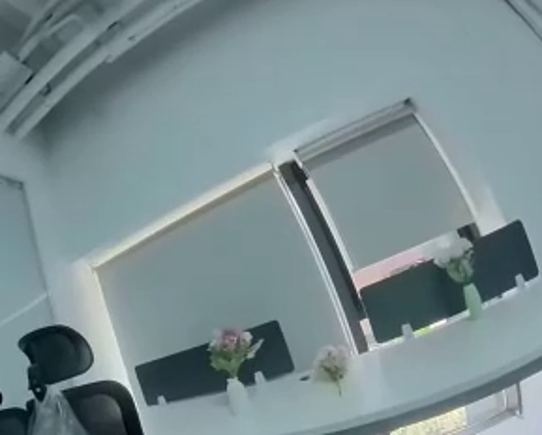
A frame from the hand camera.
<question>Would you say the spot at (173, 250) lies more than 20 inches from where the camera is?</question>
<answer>yes</answer>
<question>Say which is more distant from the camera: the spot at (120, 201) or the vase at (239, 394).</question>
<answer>the spot at (120, 201)</answer>
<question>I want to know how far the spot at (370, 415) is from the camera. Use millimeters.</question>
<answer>559 millimeters</answer>
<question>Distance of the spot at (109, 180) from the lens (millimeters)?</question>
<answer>1559 millimeters</answer>
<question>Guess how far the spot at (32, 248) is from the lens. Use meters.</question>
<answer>1.204 meters</answer>
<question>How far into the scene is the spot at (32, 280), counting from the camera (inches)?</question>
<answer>43.2 inches</answer>
